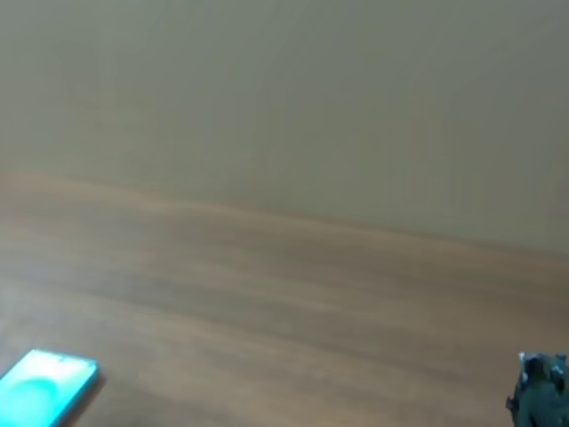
<question>Depth-wise, point (x=124, y=402) or point (x=187, y=227): which comes first? Tell me briefly.</question>
<answer>Point (x=124, y=402), it seems.</answer>
<question>Is point (x=29, y=342) further back in the scene than point (x=311, y=71)? (yes/no)</question>
<answer>No.</answer>
<question>What depth would a depth sensor at the camera report for point (x=189, y=124)? Tell me briefly.</question>
<answer>701 mm.</answer>
